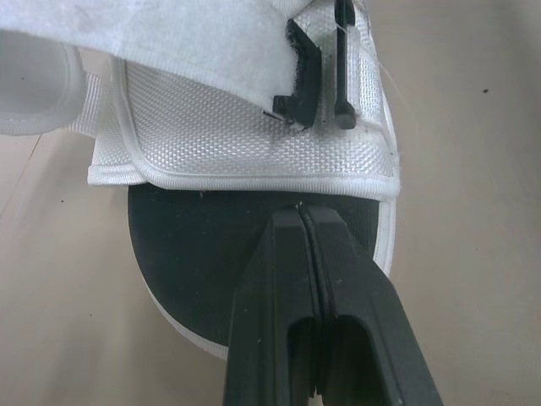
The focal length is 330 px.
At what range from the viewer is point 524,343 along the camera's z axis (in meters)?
0.107

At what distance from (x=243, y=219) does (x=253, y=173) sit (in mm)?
16

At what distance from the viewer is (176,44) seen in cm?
6.3

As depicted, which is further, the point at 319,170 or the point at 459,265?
the point at 459,265

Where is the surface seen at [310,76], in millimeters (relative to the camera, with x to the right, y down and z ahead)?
(10, -33, 86)

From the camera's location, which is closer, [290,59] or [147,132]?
[290,59]

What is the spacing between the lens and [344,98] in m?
0.082

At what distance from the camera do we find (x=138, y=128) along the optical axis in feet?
0.392

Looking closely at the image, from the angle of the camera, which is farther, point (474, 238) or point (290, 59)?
point (474, 238)

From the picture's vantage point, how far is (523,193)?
0.129 metres

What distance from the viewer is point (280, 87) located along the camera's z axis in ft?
0.270

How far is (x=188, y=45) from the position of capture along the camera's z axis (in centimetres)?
6.4

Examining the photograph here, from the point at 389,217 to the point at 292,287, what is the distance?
5.4 cm

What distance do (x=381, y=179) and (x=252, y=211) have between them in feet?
0.128

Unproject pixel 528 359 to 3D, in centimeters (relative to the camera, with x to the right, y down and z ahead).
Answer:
(8.2, 5.0, 10.4)

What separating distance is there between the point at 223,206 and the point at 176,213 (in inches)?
0.80

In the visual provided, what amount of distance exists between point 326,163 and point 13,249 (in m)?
0.241

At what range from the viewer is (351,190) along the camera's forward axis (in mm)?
89

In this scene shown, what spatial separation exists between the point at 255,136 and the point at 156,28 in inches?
1.61

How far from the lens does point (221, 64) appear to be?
6.8 centimetres

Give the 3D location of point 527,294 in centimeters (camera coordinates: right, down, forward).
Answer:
(8.8, 3.1, 11.3)
